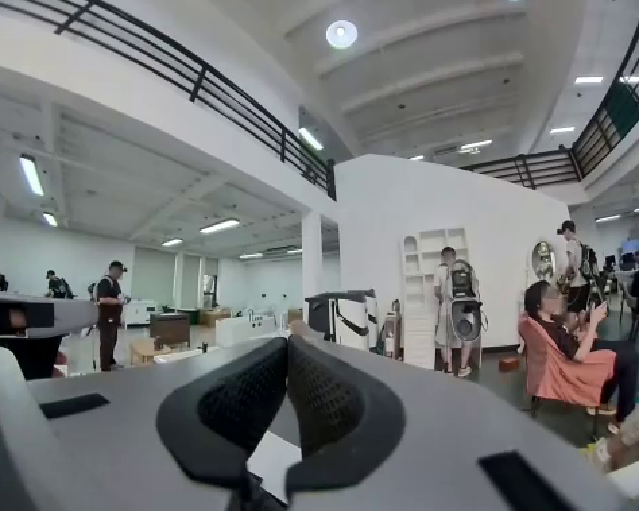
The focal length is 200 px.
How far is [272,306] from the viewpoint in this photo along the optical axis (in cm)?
765.6

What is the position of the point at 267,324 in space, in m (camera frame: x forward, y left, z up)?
(5.479, 1.414, -1.951)

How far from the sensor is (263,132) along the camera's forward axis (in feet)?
8.619

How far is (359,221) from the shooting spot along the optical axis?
3.811 metres

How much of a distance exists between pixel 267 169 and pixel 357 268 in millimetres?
2345

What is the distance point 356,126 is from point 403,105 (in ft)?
5.334

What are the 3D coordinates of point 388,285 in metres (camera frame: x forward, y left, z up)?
(3.394, -1.164, -0.501)

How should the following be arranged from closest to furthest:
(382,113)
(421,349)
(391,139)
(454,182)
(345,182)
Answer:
1. (421,349)
2. (454,182)
3. (345,182)
4. (382,113)
5. (391,139)

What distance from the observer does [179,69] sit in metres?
1.429

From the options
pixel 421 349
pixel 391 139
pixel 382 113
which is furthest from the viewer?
pixel 391 139

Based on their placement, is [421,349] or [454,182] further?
[454,182]

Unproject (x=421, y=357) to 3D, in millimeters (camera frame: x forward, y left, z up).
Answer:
(2527, -1381, -1375)

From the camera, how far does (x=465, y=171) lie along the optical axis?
292.5 centimetres

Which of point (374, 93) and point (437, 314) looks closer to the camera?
point (437, 314)

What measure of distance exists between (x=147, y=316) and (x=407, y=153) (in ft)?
35.038

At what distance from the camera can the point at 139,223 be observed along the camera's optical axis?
373.9 cm

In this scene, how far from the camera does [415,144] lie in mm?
6694

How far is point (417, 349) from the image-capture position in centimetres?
256.4

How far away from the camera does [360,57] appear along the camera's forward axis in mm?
3691

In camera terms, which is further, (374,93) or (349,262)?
(374,93)

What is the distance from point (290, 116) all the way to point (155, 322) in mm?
5244

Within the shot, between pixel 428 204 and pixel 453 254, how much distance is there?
0.940m

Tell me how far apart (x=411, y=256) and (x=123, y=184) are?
4700 mm
